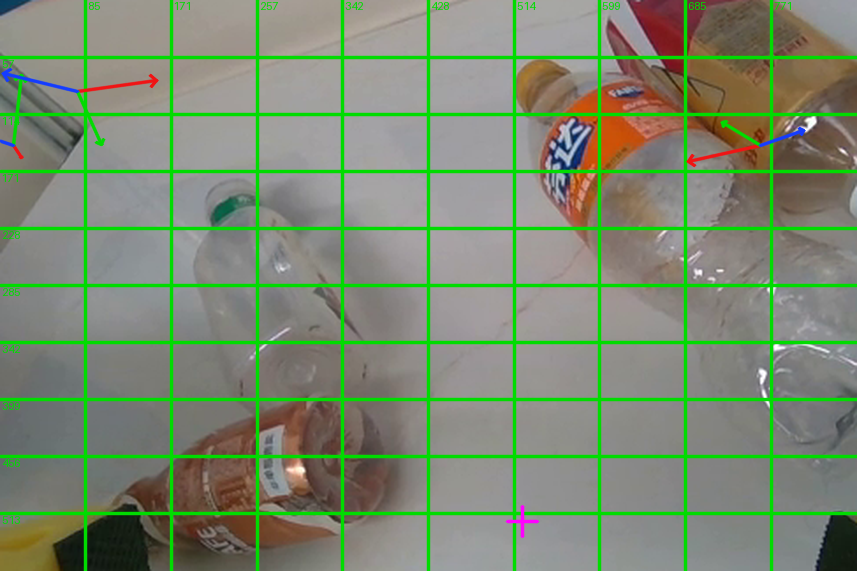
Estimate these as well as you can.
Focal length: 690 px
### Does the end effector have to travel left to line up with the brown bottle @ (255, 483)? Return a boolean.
True

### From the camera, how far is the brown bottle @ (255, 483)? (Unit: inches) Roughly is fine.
11 in.

